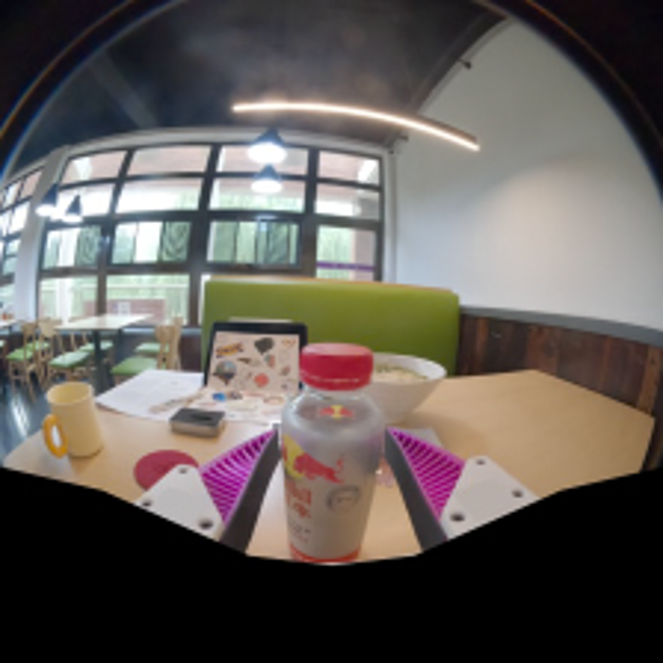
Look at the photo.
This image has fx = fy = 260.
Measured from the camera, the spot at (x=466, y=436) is 35 cm away.
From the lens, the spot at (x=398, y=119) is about 79 cm away.
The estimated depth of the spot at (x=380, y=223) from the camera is 290 cm.
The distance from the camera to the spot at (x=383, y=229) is 289 cm.
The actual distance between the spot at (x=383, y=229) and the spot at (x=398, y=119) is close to 214 cm.
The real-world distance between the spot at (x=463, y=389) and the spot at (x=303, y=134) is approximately 316 cm.
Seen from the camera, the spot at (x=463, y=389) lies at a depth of 59 cm.
